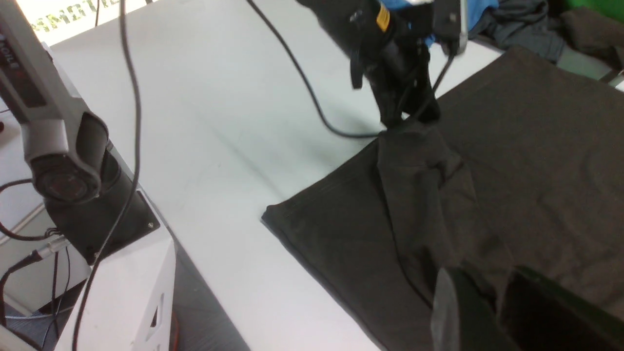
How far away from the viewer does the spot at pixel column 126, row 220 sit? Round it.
53 cm
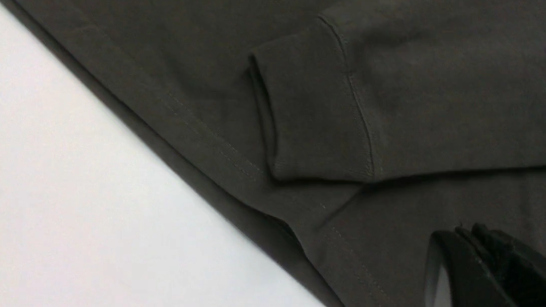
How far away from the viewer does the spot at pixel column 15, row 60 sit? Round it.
28 cm
